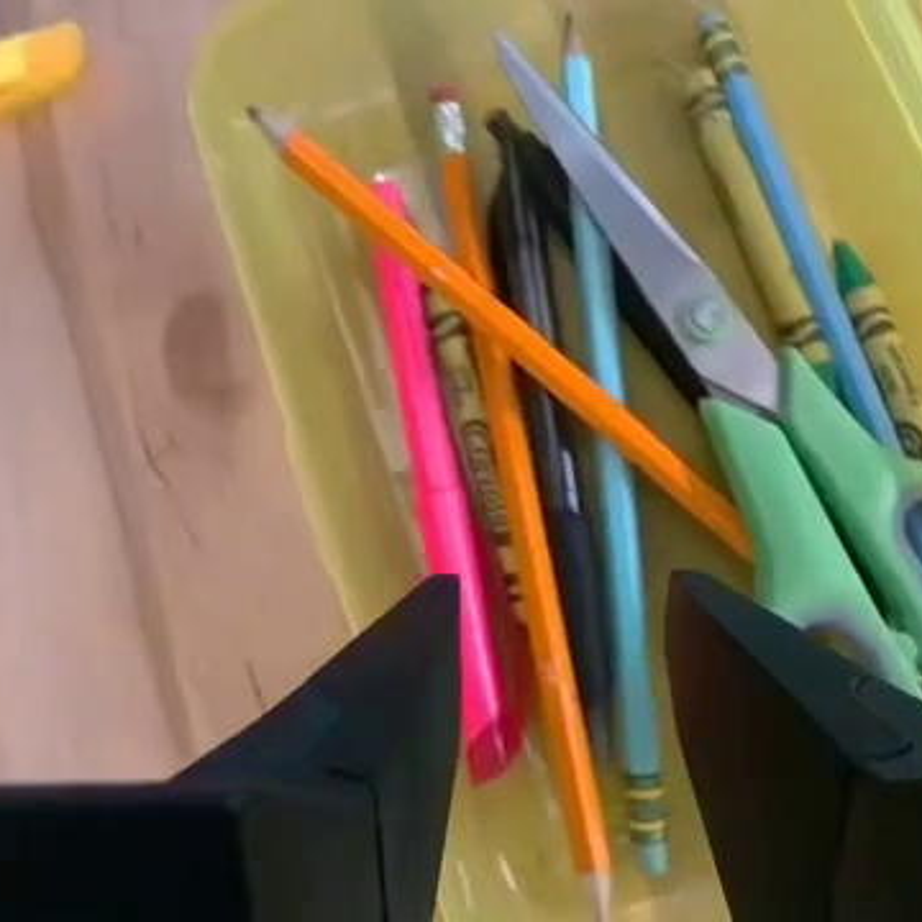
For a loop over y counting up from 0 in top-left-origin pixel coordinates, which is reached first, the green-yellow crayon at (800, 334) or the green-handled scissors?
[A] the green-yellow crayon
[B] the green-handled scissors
A
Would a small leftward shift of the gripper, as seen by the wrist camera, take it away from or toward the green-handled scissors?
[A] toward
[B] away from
B
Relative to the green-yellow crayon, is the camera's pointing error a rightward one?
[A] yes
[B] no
B
